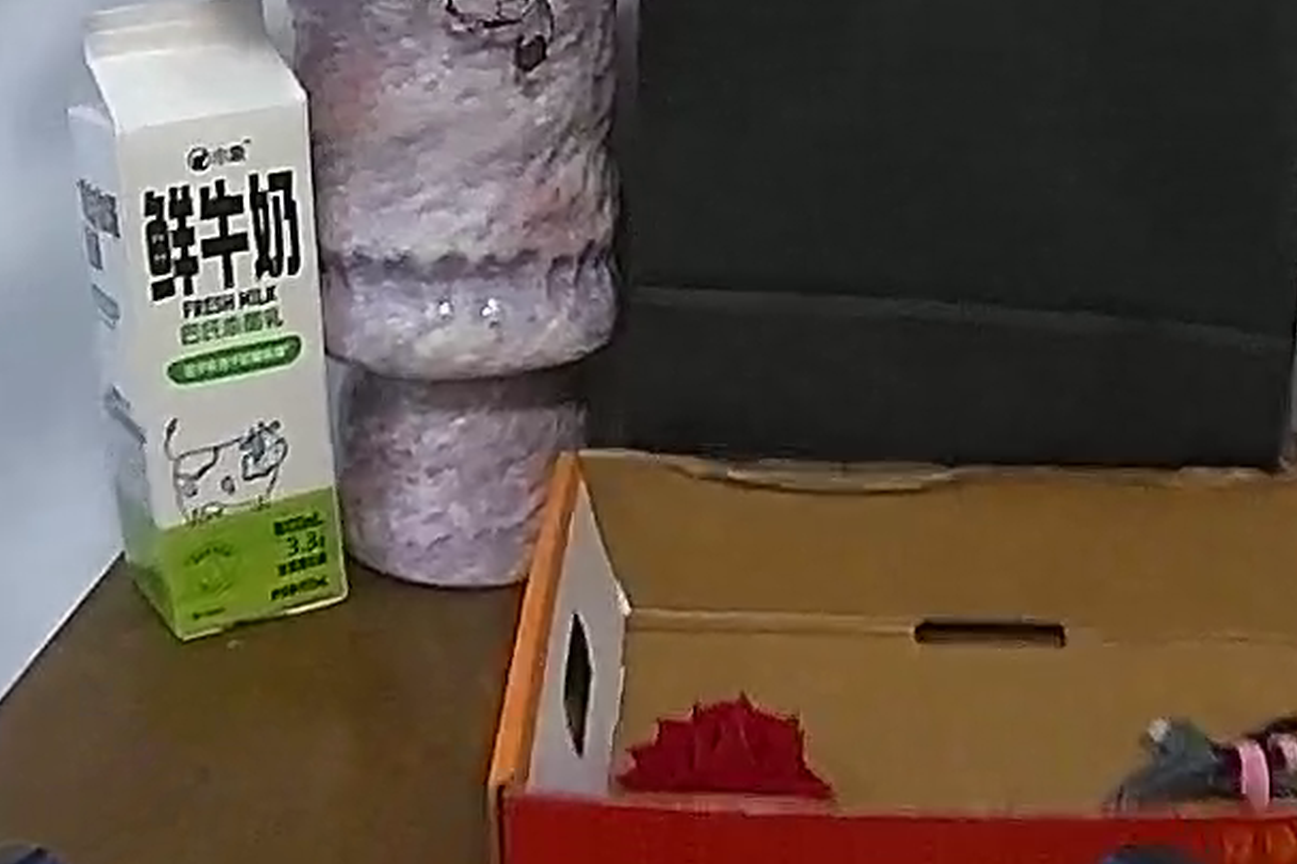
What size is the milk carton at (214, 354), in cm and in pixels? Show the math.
Real size ≈ 23.5 cm
Endpoints: (176, 4), (244, 621)
Apparent size = √((244 - 176)² + (621 - 4)²) = 621 px
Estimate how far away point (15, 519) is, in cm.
79.1
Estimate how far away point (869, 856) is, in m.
0.37
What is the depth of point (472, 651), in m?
0.59
